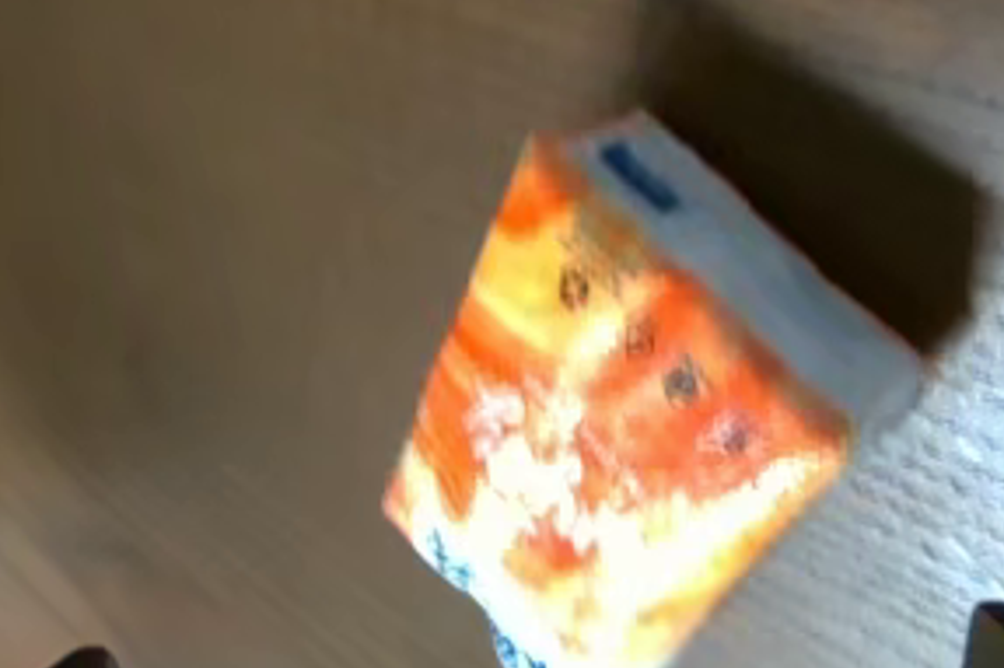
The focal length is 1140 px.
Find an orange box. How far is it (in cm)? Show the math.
Position in the image: (659, 386)
Edges: (467, 296), (754, 558)
Size in pixels = √((754 − 467)² + (558 − 296)²) = 389 px
Real size ≈ 4.5 cm
Distance = focal length × real size / size in pixels = 1140 × 4.5 / 389 = 13.2 cm
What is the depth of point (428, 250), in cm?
19.0
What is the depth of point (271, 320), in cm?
22.8
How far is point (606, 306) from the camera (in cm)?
12.7
